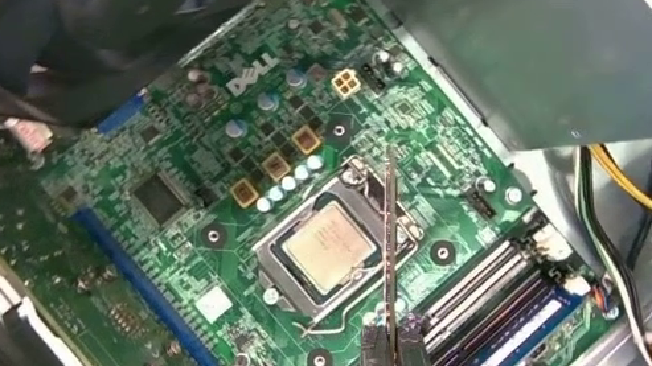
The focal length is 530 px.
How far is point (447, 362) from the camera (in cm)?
23.6
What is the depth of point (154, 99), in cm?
24.1
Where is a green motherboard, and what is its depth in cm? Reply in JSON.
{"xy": [242, 163], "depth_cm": 24.2}
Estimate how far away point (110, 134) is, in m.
0.239
